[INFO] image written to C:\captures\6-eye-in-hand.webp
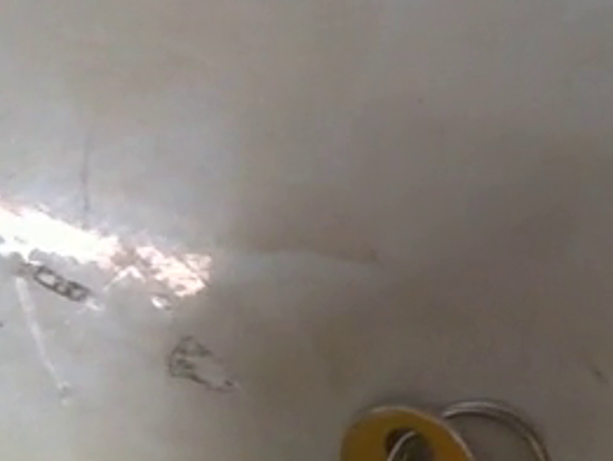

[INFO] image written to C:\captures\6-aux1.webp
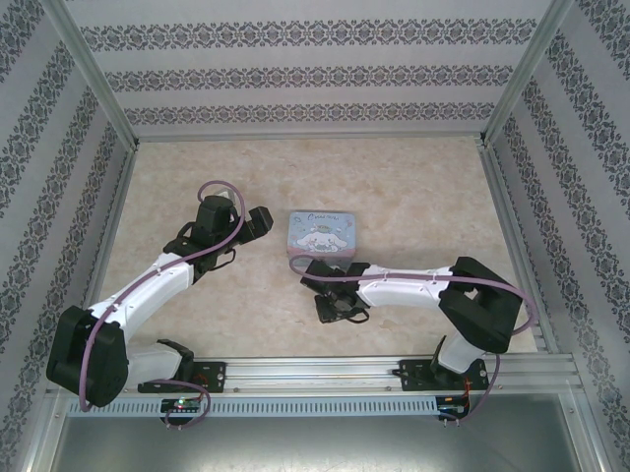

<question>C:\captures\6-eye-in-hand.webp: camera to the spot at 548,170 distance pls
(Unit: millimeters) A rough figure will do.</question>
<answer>78 millimetres</answer>
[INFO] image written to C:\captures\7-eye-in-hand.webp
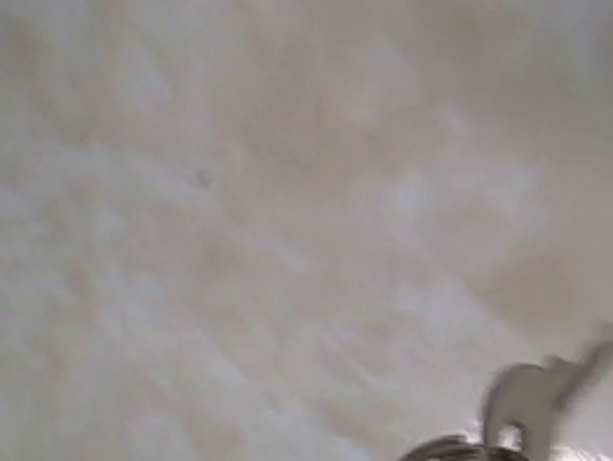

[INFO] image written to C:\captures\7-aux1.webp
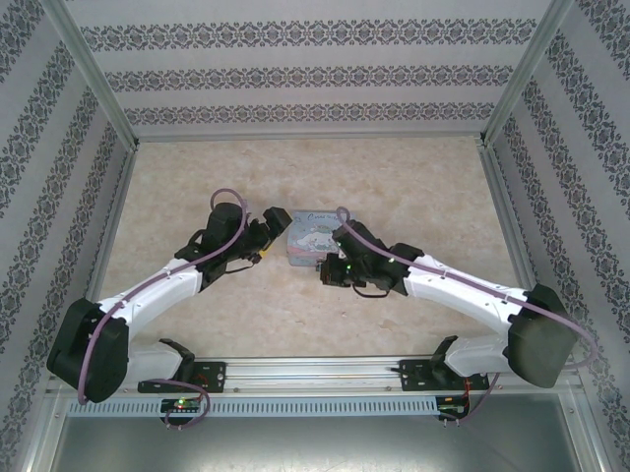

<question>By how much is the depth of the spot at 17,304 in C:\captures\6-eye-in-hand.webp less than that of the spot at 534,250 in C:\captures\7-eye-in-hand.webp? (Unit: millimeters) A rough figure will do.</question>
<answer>110 millimetres</answer>
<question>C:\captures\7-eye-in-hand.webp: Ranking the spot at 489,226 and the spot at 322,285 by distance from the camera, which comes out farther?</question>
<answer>the spot at 322,285</answer>
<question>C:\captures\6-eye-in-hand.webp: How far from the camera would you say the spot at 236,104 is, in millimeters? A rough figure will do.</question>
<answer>83 millimetres</answer>
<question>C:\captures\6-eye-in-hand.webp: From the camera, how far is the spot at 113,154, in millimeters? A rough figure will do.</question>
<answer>87 millimetres</answer>
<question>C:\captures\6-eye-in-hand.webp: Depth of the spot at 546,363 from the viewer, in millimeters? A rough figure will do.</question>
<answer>83 millimetres</answer>
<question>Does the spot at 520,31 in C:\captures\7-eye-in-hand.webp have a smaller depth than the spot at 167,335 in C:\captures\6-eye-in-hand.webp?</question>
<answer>no</answer>
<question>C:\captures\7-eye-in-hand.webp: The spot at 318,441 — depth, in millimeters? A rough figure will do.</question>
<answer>249 millimetres</answer>
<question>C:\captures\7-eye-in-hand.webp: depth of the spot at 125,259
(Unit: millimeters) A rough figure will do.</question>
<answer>291 millimetres</answer>
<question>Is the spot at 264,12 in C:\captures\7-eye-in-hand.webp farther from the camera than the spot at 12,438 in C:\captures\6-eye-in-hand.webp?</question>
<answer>yes</answer>
